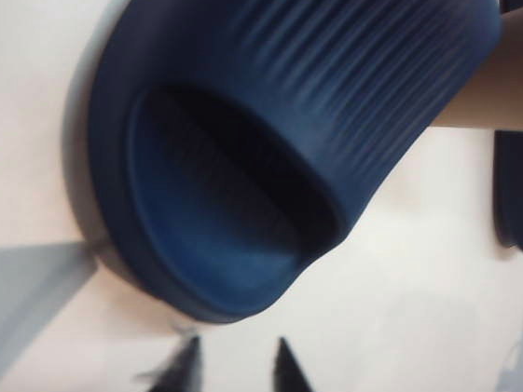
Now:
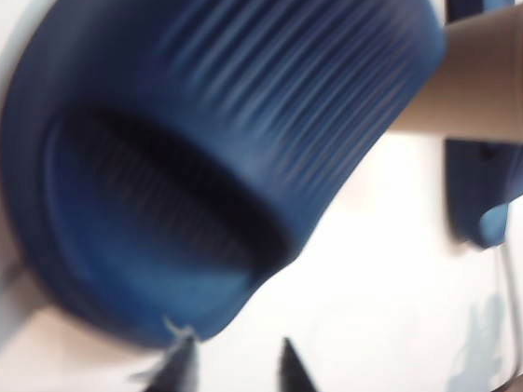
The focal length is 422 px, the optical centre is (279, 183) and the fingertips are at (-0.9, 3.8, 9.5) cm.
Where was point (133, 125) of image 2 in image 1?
[204, 102]
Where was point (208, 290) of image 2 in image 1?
[258, 266]
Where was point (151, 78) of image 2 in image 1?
[224, 56]
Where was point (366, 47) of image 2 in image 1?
[425, 25]
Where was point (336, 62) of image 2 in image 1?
[395, 40]
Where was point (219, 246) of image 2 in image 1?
[271, 224]
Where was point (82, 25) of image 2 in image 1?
[162, 12]
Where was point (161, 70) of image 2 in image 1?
[233, 48]
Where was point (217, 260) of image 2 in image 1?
[268, 238]
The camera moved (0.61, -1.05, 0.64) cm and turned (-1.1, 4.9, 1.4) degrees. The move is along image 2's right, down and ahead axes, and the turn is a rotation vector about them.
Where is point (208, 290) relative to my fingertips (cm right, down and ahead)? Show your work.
In image 1: (258, 266)
Lens distortion: small
Corrected for the turn = (258, 266) rotated by (1.1, -4.9, -1.4) degrees = (224, 259)
Shift in y = 259 − 290 = -31 px
Pixels from centre = 259 − 183 = 76 px
Depth = (focal length × move down − pixels from centre × move ahead) / shift = (422 × (-1.05) − 76 × 0.64) / (-31) = (-443.1 − 48.64) / (-31) = -491.74 / (-31) = 15.9 cm
Right of the camera = (x − centre x) × depth / focal length = (208 − 279) × 15.9 / 422 = -2.7 cm
Down from the camera = (y − centre y) × depth / focal length = (290 − 183) × 15.9 / 422 = 4.0 cm
From the fingertips = (right, down, depth) − fingertips = (-2.7, 4.0, 15.9) − (-0.9, 3.8, 9.5) = (-1.8, 0.2, 6.4) cm
Would closing now pinch that exact spot? no
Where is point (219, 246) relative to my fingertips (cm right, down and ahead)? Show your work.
In image 1: (271, 224)
Lens distortion: small
Corrected for the turn = (271, 224) rotated by (1.1, -4.9, -1.4) degrees = (236, 217)
Shift in y = 217 − 246 = -29 px
Pixels from centre = 217 − 183 = 34 px
Depth = (focal length × move down − pixels from centre × move ahead) / shift = (422 × (-1.05) − 34 × 0.64) / (-29) = (-443.1 − 21.76) / (-29) = -464.86 / (-29) = 16.0 cm
Right of the camera = (x − centre x) × depth / focal length = (219 − 279) × 16.0 / 422 = -2.3 cm
Down from the camera = (y − centre y) × depth / focal length = (246 − 183) × 16.0 / 422 = 2.4 cm
From the fingertips = (right, down, depth) − fingertips = (-2.3, 2.4, 16.0) − (-0.9, 3.8, 9.5) = (-1.4, -1.4, 6.5) cm
Would closing now pinch that exact spot? no
